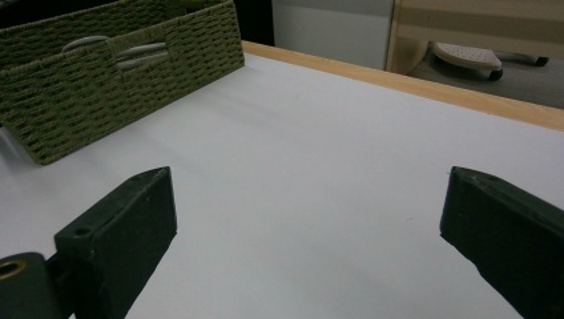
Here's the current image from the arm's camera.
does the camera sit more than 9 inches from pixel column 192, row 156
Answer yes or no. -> Yes.
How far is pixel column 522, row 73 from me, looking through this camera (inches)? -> 62.1 inches.
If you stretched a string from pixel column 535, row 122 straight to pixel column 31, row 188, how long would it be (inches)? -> 25.3 inches.
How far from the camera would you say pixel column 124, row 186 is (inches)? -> 3.0 inches.
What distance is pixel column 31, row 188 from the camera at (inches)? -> 13.8 inches.
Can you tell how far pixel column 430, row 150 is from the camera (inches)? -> 13.1 inches.
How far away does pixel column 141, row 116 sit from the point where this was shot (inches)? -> 17.7 inches.
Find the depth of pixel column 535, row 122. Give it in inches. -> 14.8 inches.
